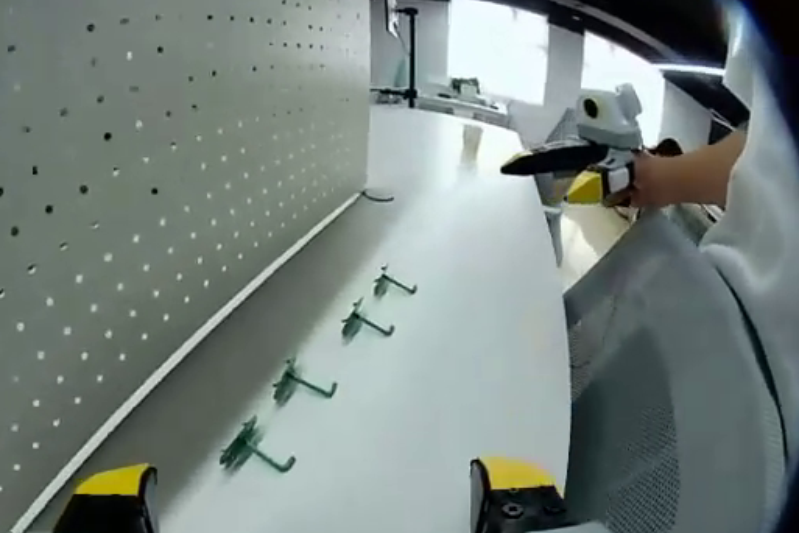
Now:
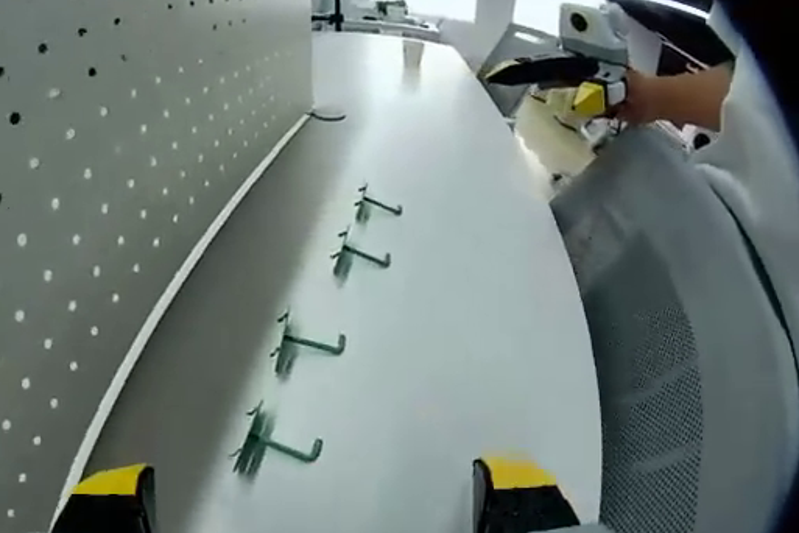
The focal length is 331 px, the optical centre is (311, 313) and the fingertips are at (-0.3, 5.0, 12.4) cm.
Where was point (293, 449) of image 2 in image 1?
[272, 459]
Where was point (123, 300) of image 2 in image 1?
[148, 339]
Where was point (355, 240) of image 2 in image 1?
[367, 311]
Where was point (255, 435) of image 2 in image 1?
[244, 440]
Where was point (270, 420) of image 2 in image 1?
[261, 433]
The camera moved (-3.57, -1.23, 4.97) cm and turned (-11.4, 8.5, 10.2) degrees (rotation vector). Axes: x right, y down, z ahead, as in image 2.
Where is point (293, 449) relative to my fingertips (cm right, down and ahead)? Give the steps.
Match in image 1: (272, 459)
Lens distortion: too large to triangulate
Estimated depth ≈ 17.8 cm
Right of the camera ≈ -1.0 cm
Down from the camera ≈ 7.8 cm
Offset = (right, down, depth) - fingertips = (-1.0, 7.8, 17.8) - (-0.3, 5.0, 12.4) = (-0.7, 2.8, 5.4) cm
If I closed now, would that point be between the fingertips? no
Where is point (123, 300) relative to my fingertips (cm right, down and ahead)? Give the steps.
Match in image 1: (148, 339)
Lens distortion: too large to triangulate
Estimated depth ≈ 19.3 cm
Right of the camera ≈ -12.4 cm
Down from the camera ≈ -0.9 cm
Offset = (right, down, depth) - fingertips = (-12.4, -0.9, 19.3) - (-0.3, 5.0, 12.4) = (-12.1, -5.9, 6.9) cm
If I closed now, would that point be between the fingertips? no
